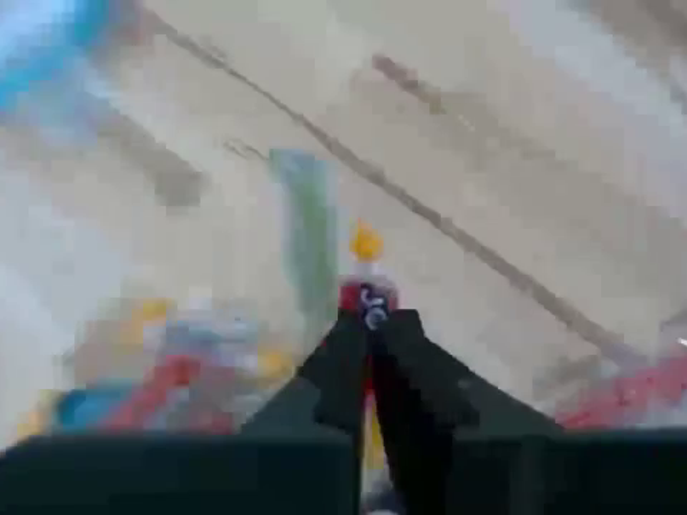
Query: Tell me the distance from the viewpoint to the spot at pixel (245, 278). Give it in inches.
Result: approx. 6.1 inches
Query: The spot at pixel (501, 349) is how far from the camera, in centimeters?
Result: approx. 14.4 centimeters
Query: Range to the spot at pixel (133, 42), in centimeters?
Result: approx. 18.6 centimeters
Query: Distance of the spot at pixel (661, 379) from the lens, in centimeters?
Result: approx. 13.9 centimeters
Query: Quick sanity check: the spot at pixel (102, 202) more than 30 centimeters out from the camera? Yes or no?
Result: no
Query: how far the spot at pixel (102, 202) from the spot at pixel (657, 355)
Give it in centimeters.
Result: approx. 19.0 centimeters
